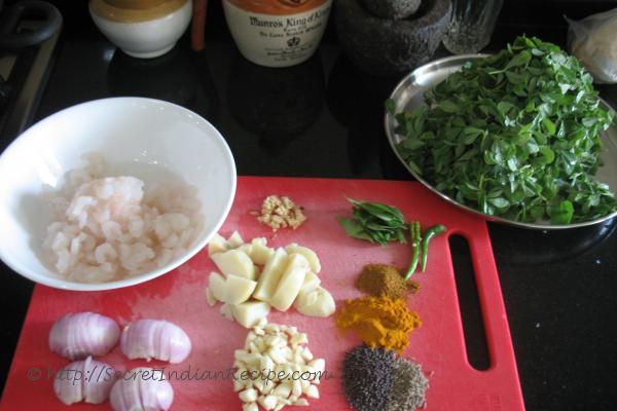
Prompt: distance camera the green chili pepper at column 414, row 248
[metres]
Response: 0.636m.

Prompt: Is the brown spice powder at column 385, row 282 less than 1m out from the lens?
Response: Yes.

